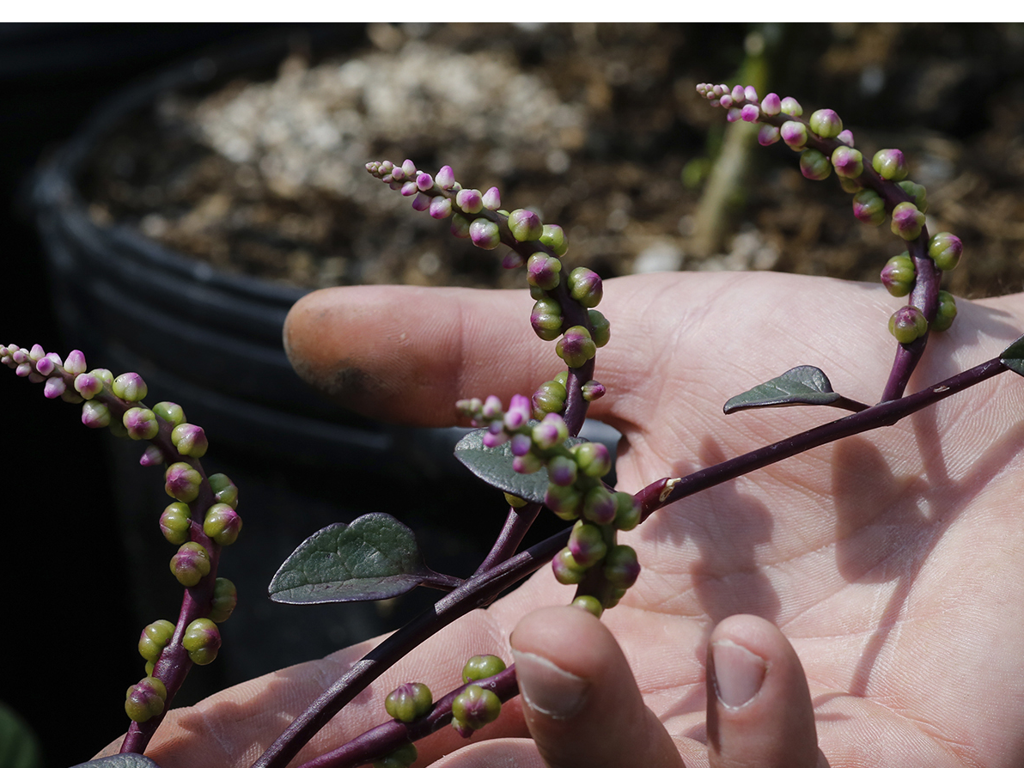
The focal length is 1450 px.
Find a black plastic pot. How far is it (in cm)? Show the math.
Location: (237, 403)
Edge pixels: (87, 126), (364, 634)
Size in pixels = sqrt((364 - 87)**2 + (634 - 126)**2) = 579 px
True size ~ 14.2 cm
Distance from the camera = focal length * true size / size in pixels = 1450 * 14.2 / 579 = 35.6 cm
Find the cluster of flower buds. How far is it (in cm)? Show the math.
Location: (181, 483)
Edge pixels: (77, 350), (216, 655)
Size in pixels = sqrt((216 - 77)**2 + (655 - 350)**2) = 335 px
True size ~ 5.5 cm
Distance from the camera = focal length * true size / size in pixels = 1450 * 5.5 / 335 = 23.8 cm
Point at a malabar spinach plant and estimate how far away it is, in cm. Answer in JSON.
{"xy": [536, 475], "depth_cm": 23.2}
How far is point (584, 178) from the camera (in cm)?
45.4
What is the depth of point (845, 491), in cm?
27.9
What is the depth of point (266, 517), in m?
0.359
